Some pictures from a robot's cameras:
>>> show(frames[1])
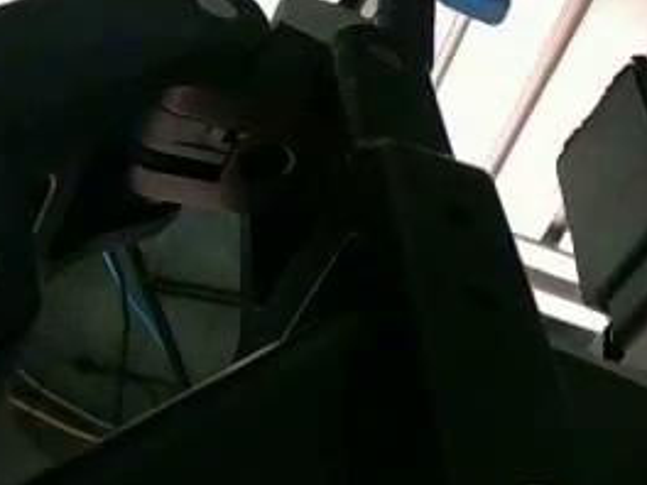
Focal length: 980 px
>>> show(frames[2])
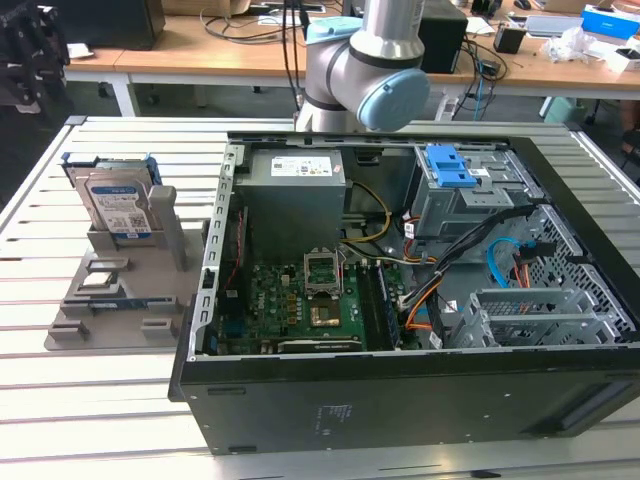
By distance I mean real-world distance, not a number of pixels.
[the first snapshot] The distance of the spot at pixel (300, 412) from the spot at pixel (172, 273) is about 146.4cm.
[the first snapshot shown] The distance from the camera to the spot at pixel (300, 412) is 7.6cm.
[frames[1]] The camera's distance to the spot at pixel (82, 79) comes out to 9.1cm.
